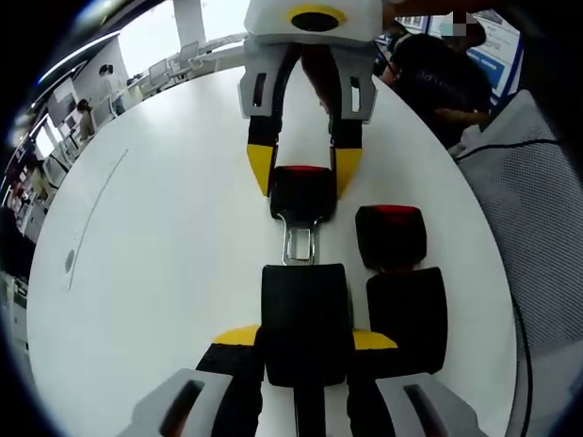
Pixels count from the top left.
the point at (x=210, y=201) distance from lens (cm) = 18.5
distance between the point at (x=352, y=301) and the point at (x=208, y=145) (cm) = 24.6
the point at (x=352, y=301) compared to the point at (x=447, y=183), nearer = point at (x=352, y=301)
